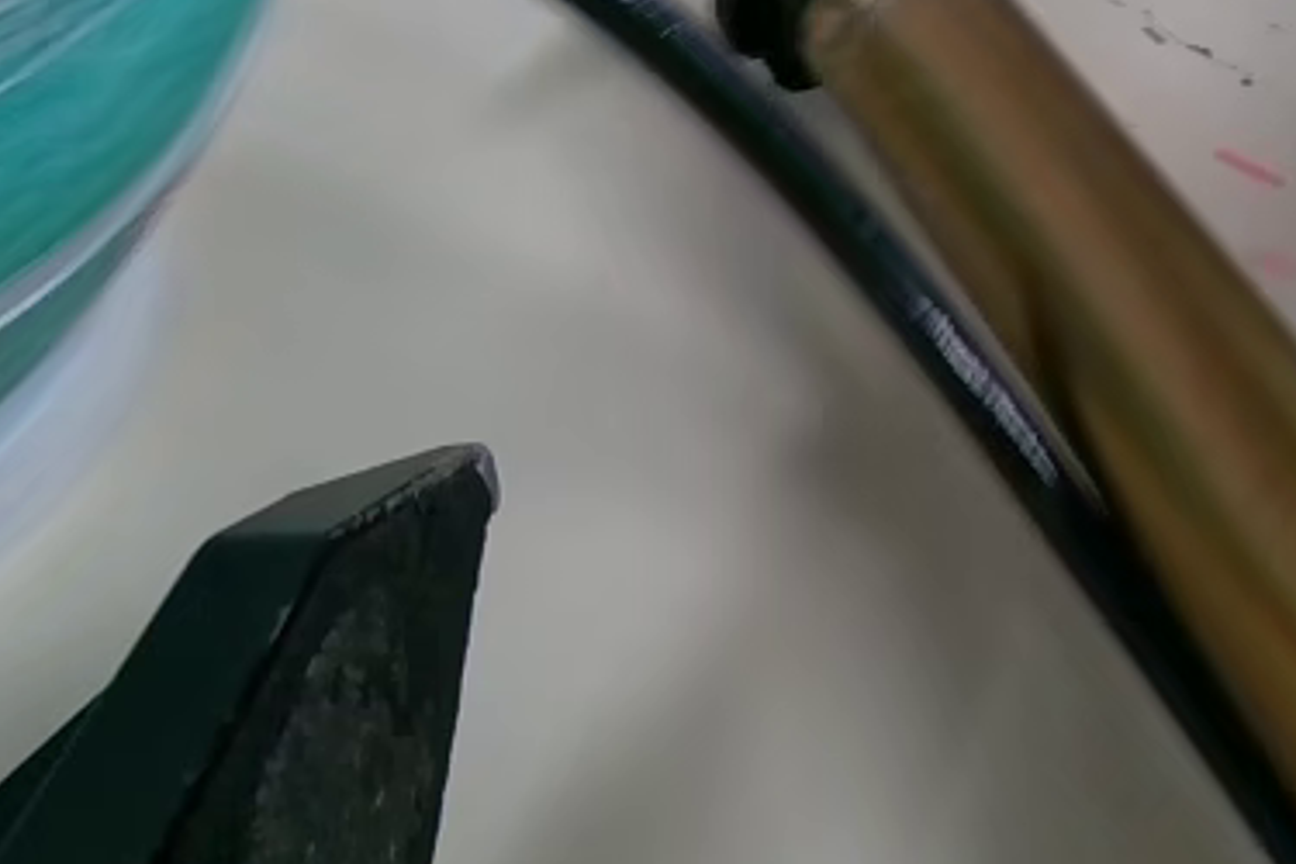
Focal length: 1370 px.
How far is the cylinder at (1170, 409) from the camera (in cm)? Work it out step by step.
True size ≈ 2.7 cm
Edge pixels: (1088, 469), (1288, 326)
Apparent size = sqrt((1288 - 1088)^2 + (469 - 326)^2) = 246 px
Distance from the camera = focal length * true size / apparent size = 1370 * 2.7 / 246 = 15.0 cm
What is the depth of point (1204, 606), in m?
0.139
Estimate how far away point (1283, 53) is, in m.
0.238
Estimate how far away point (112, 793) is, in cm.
5.9
